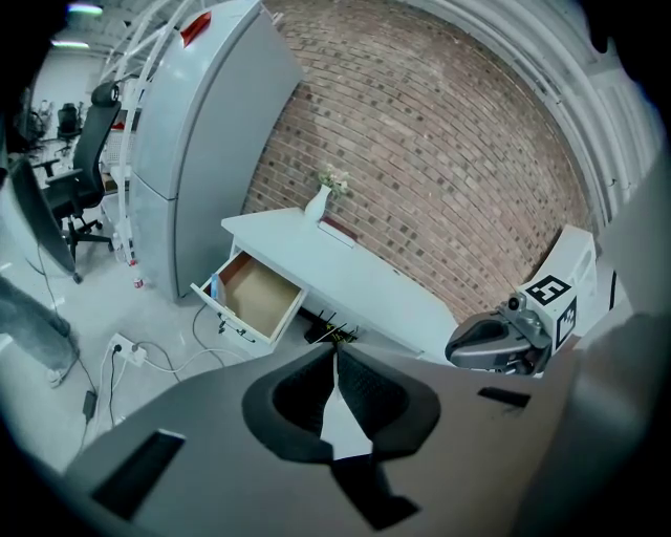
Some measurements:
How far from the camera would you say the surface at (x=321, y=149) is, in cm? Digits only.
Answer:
84.9
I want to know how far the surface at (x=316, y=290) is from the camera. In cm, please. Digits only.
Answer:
47.1
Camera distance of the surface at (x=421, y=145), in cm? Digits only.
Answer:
74.3
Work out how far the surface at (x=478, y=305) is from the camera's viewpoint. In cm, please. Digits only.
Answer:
109.9
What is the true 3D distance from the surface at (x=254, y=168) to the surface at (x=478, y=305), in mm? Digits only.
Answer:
2046
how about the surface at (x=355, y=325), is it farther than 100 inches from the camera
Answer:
No.
